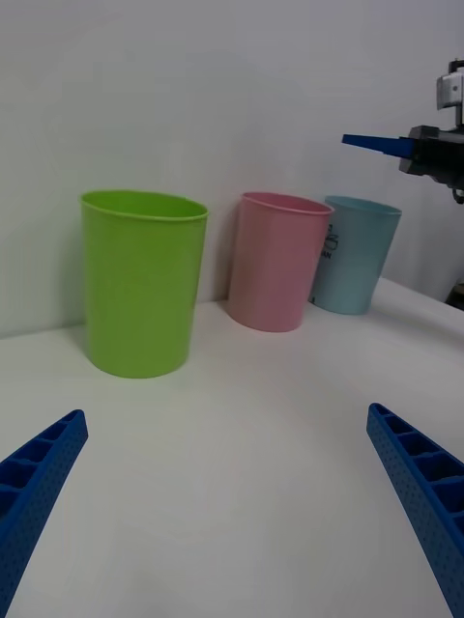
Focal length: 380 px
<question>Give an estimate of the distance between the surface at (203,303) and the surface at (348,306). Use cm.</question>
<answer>28.4 centimetres</answer>
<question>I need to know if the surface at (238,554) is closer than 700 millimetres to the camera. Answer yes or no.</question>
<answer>Yes</answer>
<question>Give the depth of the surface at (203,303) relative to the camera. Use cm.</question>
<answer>Somewhere near 71.5 centimetres.</answer>
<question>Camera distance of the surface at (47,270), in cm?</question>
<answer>Maybe 53.2 centimetres.</answer>
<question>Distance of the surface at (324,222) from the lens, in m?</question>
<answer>0.574 metres from the camera.</answer>
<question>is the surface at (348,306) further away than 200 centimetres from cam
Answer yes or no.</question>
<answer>No</answer>
